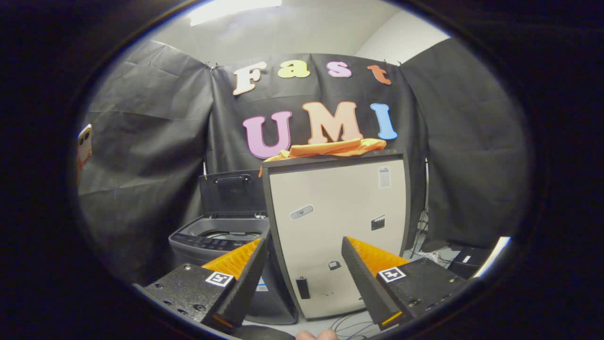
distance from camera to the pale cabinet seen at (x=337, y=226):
33 cm
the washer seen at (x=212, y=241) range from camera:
37 cm
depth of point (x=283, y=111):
83 cm
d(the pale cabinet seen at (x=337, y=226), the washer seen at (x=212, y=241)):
37 cm
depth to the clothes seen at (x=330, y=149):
32 cm
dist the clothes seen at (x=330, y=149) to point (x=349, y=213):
17 cm
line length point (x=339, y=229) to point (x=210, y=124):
95 cm
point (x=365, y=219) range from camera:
34 cm
